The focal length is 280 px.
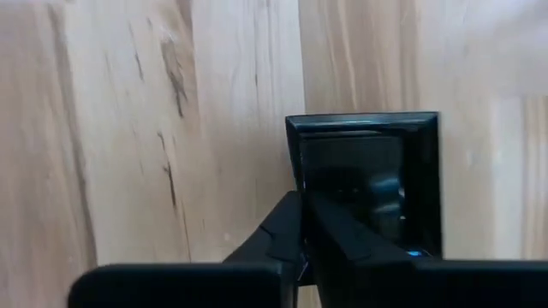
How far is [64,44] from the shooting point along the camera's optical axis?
0.107 meters

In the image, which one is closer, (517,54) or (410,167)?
(410,167)

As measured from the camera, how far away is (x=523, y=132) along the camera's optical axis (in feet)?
0.429

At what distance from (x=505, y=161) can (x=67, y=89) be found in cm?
19.2

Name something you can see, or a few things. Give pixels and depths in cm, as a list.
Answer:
- square plate (368, 172): 10.9 cm

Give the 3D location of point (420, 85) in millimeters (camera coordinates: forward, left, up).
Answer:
(124, -64, 31)

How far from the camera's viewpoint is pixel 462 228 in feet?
0.417

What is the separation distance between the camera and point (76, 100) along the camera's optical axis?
0.107 meters

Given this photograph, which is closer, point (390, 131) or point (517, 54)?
point (390, 131)

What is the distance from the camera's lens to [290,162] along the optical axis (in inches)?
4.63

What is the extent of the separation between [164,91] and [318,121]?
6.3 centimetres

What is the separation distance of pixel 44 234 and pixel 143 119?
0.191ft

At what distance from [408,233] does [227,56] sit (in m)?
0.102

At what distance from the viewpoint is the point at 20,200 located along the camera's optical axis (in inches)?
4.14

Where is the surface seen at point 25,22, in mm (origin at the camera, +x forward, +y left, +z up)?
(105, 97, 50)

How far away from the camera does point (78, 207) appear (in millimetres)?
108

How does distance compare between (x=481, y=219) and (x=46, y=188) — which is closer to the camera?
(x=46, y=188)

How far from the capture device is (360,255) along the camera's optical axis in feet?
0.197
